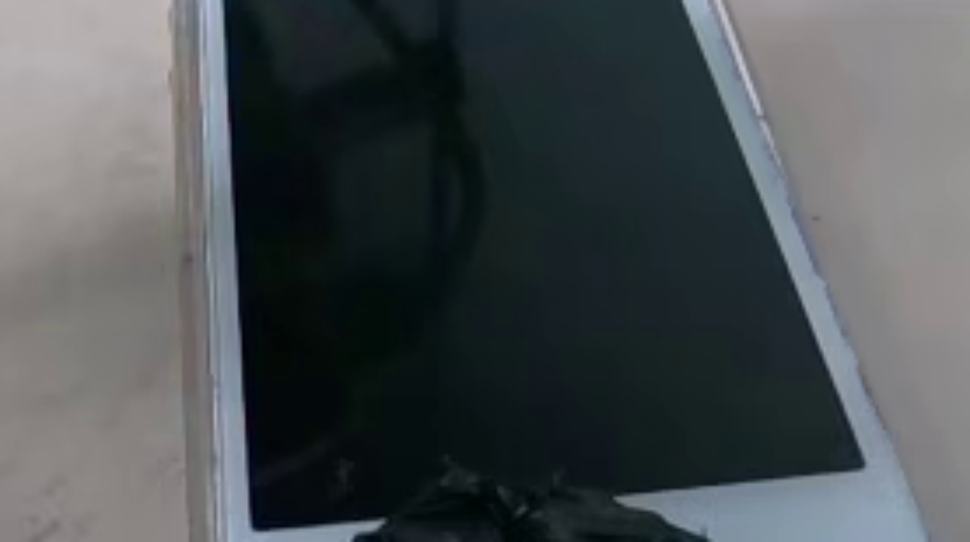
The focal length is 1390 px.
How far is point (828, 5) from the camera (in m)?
0.149
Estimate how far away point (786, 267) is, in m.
0.127
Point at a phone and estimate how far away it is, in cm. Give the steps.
Position in the image: (604, 236)
Edge pixels: (186, 284), (812, 262)
Apparent size = sqrt((812 - 186)**2 + (284 - 262)**2) = 626 px
Physical size ~ 5.8 cm
Distance from the camera = focal length * physical size / apparent size = 1390 * 5.8 / 626 = 12.9 cm
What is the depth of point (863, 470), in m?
0.114
